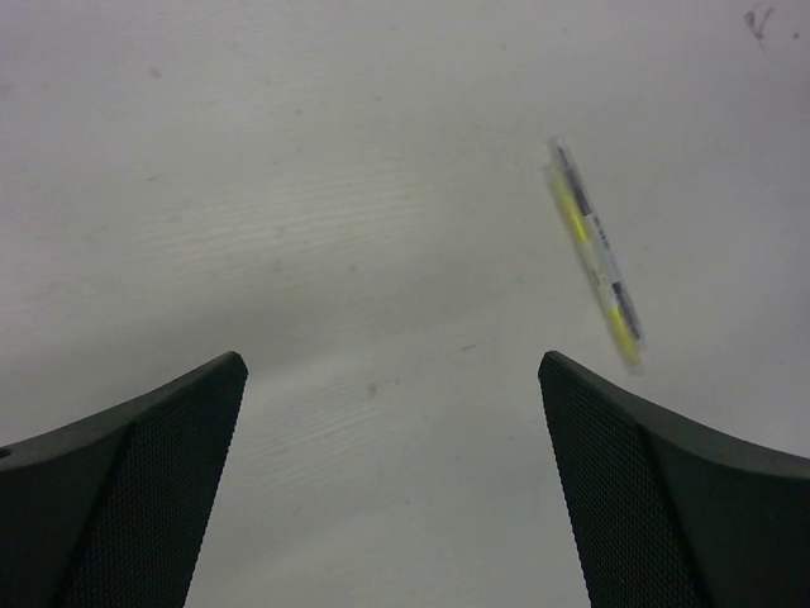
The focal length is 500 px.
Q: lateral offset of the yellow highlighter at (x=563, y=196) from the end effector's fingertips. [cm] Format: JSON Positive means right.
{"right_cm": 10.3}
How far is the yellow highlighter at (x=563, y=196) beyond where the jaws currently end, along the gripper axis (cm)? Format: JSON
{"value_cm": 17.5}
